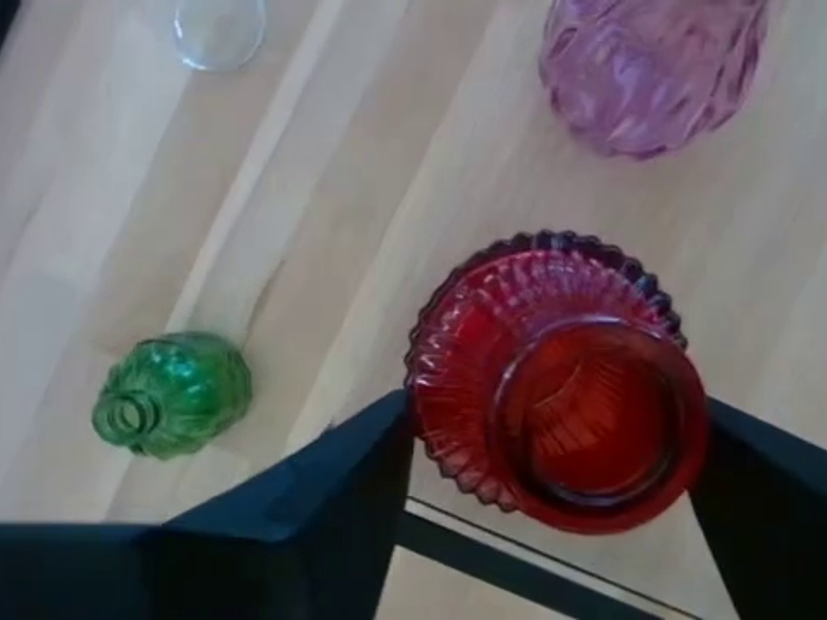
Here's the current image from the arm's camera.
(1) Lateral offset, tool tip to the pink vase near 648,61?
Solution: About 3.1 cm to the right, I think.
(2) Along the approach direction, how far must the gripper still advance to reach the pink vase near 648,61?
Solution: About 6.4 cm along the axis.
(3) In the gripper's own coordinates, how far up or down is the ribbed red vase near 552,381 from its approach axis?
Solution: That's 1.4 cm up, gripper frame.
(4) Which way, up or down in its own camera frame, should the end effector shift to point directly at the pink vase near 648,61?
Solution: Up, toward the pink vase near 648,61.
